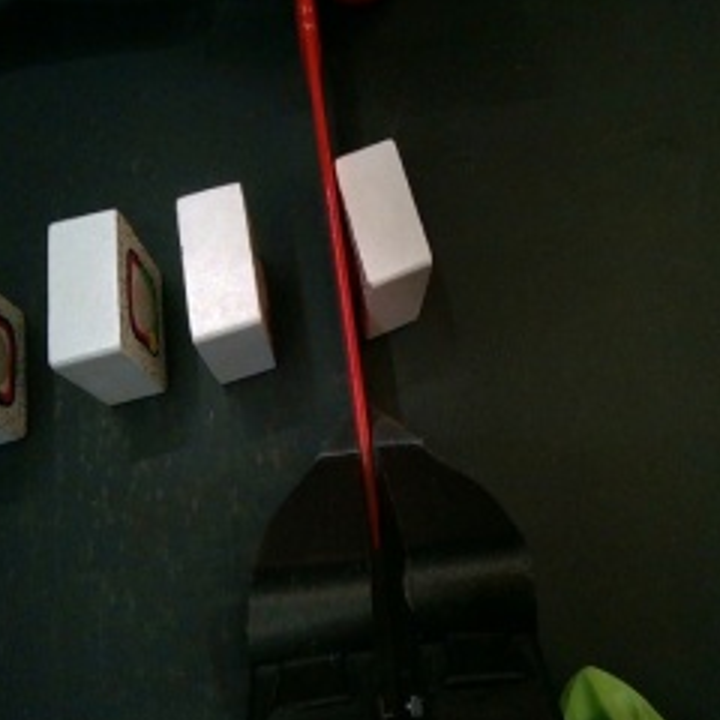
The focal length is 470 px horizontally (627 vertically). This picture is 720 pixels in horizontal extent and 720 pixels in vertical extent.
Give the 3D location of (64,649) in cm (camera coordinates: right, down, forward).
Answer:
(-9.7, 7.1, 15.2)

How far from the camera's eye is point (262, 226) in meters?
0.188

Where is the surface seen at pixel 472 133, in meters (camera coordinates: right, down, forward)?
(0.048, -0.072, 0.198)

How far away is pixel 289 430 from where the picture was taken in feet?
0.553

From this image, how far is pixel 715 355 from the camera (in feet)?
0.575

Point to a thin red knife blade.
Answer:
[343,244]

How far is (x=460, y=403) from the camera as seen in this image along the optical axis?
17.1cm

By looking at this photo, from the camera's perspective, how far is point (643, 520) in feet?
0.530

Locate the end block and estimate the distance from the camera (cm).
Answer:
[382,235], 14.2 cm

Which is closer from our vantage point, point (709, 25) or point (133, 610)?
point (133, 610)

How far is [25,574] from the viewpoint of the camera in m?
0.158

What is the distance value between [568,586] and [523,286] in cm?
8.3

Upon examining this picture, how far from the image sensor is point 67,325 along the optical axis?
0.139 m

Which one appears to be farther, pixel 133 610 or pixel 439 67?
pixel 439 67

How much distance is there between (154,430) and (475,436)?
0.378 ft

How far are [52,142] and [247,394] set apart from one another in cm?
12.4

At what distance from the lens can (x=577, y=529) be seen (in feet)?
0.527

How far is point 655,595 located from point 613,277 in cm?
8.8
